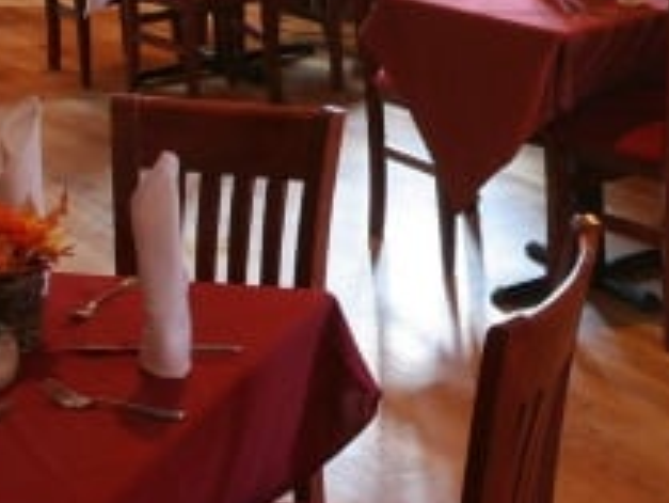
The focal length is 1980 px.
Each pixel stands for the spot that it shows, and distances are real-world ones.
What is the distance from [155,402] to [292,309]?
0.31 metres

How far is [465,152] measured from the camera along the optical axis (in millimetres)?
4211

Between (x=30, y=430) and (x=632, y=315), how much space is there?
2.38 meters

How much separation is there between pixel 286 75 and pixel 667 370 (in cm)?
312

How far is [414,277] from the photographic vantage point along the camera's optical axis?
4599mm

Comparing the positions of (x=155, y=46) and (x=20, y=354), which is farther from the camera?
(x=155, y=46)

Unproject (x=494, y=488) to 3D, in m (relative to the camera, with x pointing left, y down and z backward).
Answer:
(-0.15, 0.23, -1.89)

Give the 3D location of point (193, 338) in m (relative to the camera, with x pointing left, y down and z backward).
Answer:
(0.16, 0.10, -2.35)

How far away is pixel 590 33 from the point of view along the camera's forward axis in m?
3.99

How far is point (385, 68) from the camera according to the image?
4481 mm

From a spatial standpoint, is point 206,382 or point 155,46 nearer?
point 206,382

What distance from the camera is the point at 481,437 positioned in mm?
1839

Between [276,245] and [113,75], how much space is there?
4.18 m

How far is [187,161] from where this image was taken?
9.22ft

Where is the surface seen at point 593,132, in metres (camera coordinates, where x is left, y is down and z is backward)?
(-0.55, -0.25, -4.15)

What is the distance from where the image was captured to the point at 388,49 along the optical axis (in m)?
4.43

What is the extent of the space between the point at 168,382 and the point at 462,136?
6.82 feet

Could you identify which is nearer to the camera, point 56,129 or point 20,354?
point 20,354

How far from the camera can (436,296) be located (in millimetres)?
4474

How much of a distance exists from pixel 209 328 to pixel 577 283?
593 mm

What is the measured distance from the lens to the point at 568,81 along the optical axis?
402cm
